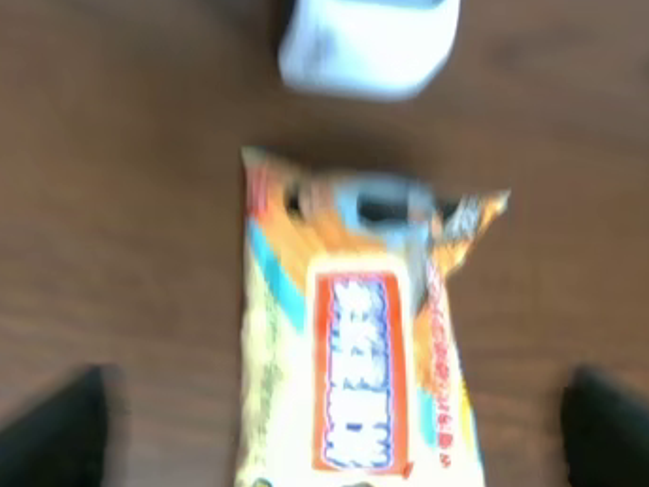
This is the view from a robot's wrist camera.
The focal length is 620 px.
Along the gripper's pointing direction, would the yellow wipes pack located at (357, 440) lie beyond a 50 mm advance?
Answer:
Yes.
Give the lateral move that would center the gripper on the yellow wipes pack located at (357, 440). Reply in plain English.
Answer:
Relative to the jaws, the side-to-side position of the yellow wipes pack located at (357, 440) is 13 mm right.
From the camera's perspective on the wrist, up or down to point at the yellow wipes pack located at (357, 440)? Reply in plain English.
Answer:
Going by the hand-eye camera, the hand must shift toward the yellow wipes pack located at (357, 440) down.
